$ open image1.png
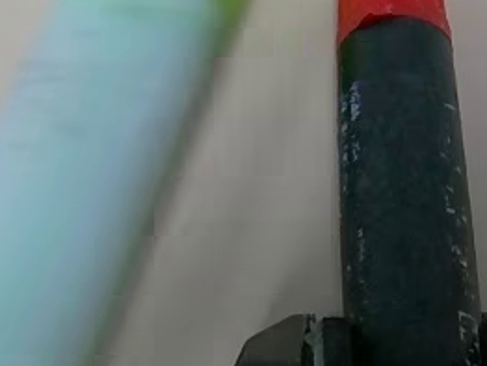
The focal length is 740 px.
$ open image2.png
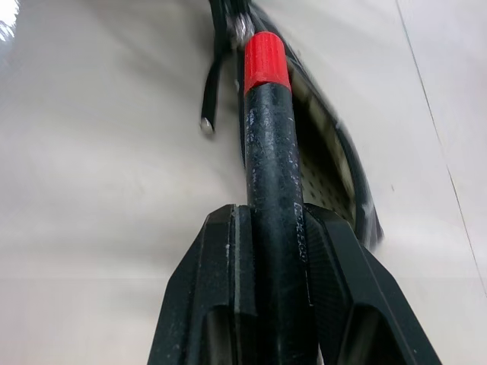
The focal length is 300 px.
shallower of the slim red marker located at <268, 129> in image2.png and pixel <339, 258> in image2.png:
pixel <339, 258> in image2.png
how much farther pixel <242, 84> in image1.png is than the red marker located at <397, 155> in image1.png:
2.7 centimeters
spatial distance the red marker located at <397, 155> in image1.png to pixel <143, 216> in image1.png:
3.6 centimeters
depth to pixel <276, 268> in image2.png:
7.4 centimeters
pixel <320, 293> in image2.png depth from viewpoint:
6.7 centimeters
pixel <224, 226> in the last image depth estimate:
7.7 centimeters
